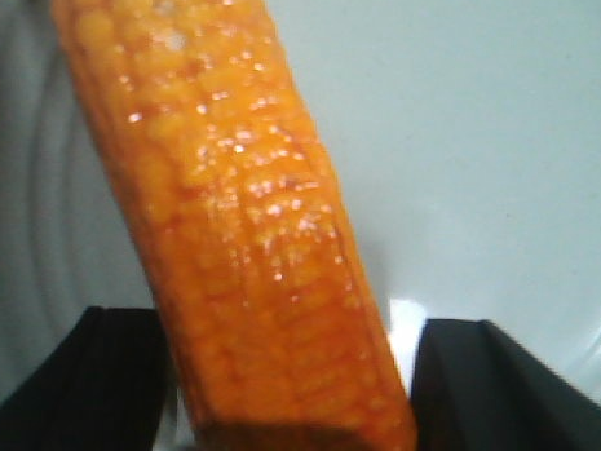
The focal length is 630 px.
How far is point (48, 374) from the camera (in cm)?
9.0
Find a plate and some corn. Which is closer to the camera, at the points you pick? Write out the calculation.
Plate: pixel (503, 85), depth ≈ 14.8 cm
Corn: pixel (225, 182), depth ≈ 9.4 cm
Compare the depths: 9.4 < 14.8
Closer to the camera: corn
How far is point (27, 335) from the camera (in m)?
0.123
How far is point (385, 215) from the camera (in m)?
0.145
